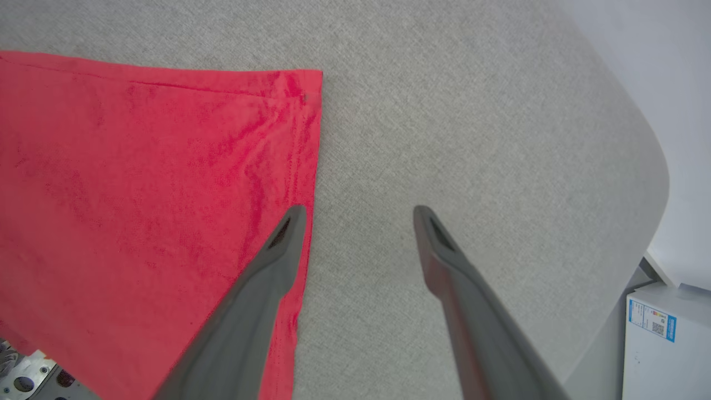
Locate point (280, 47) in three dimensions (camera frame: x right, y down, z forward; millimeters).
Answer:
(-50, -103, 185)

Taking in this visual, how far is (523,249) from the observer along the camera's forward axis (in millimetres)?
243

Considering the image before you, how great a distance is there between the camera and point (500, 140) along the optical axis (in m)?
0.229

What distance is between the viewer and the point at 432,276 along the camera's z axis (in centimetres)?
8.6

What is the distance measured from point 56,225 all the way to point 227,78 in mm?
146

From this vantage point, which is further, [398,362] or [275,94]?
[398,362]

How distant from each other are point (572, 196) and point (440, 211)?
14.3 cm

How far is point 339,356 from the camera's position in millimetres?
217

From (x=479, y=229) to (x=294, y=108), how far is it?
176 mm

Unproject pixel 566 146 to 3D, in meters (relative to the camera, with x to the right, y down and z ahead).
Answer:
(0.199, -0.047, 0.248)

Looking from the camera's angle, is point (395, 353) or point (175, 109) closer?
point (175, 109)

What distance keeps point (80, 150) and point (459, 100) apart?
0.883 feet

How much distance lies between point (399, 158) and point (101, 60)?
0.208 metres

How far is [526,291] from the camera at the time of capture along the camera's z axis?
249mm

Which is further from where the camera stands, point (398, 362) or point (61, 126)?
point (398, 362)

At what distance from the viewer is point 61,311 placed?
6.73 inches

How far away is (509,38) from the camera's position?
0.230 meters

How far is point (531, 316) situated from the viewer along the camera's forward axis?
253mm

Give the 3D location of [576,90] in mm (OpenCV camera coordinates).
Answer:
(213, -102, 252)

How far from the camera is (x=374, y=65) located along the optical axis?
0.200 meters

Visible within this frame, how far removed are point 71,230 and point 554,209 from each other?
37.8cm
